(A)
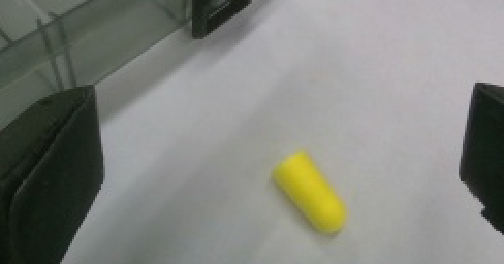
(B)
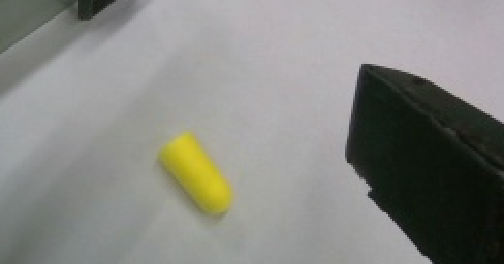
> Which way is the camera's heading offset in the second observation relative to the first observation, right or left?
right
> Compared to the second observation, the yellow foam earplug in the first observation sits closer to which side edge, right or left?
right
